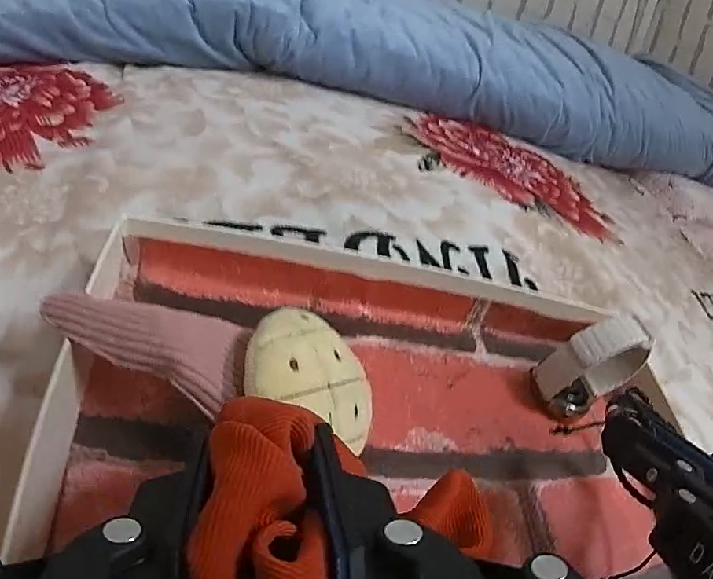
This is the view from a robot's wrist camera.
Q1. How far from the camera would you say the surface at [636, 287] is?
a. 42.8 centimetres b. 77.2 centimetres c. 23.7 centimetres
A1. a

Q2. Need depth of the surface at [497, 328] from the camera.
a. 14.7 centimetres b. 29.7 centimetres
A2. b

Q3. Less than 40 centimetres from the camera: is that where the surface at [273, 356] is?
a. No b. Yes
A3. b

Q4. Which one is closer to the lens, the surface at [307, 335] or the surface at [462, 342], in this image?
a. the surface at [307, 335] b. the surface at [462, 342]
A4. a

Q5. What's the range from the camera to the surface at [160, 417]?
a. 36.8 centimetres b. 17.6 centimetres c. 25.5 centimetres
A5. b

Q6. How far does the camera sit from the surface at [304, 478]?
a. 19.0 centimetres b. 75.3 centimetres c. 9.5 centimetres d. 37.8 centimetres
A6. c

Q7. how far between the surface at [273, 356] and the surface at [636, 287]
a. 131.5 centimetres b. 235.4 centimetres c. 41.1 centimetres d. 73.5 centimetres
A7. c

